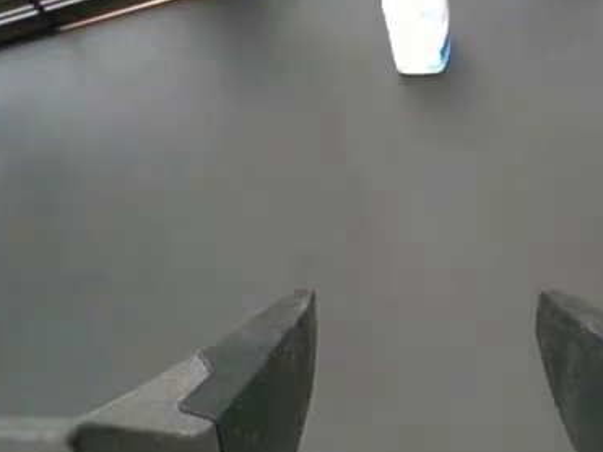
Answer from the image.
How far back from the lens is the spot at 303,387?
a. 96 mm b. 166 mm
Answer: a. 96 mm
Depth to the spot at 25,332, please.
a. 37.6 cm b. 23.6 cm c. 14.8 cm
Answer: a. 37.6 cm
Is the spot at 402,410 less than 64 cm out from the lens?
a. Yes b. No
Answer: a. Yes
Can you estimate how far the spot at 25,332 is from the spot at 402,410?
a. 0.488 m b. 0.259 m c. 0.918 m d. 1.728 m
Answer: b. 0.259 m
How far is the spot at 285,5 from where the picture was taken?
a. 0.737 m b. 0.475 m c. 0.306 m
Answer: b. 0.475 m
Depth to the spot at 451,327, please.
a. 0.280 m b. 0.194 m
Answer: a. 0.280 m
